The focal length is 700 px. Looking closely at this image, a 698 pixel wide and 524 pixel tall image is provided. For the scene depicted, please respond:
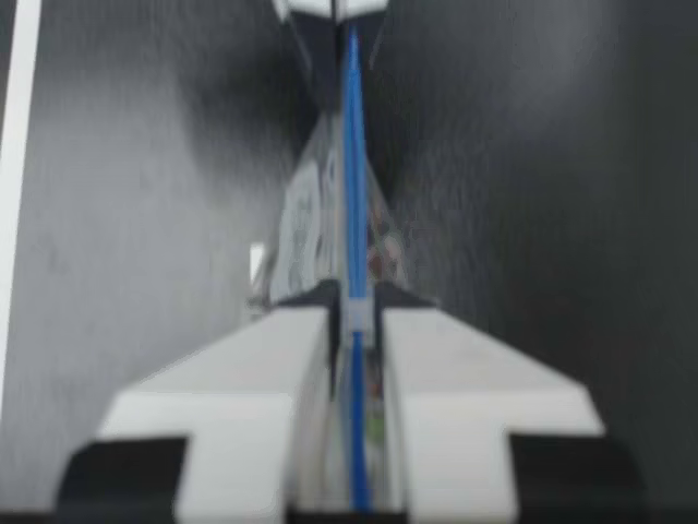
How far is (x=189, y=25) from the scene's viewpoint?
31.2 cm

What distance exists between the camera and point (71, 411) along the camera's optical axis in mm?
275

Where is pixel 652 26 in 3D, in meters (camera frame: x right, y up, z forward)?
(0.148, 0.119, 0.335)

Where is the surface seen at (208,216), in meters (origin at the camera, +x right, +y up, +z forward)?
(-0.058, 0.023, 0.293)

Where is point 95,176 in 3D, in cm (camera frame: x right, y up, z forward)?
(-10.5, 4.0, 29.3)

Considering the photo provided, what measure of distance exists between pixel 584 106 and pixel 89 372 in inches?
9.80

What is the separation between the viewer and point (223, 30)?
310mm

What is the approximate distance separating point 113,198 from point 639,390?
237mm

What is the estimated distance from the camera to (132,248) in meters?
0.289

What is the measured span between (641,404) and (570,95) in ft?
0.473

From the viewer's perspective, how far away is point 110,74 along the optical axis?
30.4cm

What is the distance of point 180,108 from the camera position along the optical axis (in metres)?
0.301

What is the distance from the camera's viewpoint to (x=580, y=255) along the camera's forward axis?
0.307 metres

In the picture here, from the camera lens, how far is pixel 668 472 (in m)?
0.290

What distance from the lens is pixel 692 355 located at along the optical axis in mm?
305

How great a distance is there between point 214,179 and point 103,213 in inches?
1.90

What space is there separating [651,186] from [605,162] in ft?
0.076
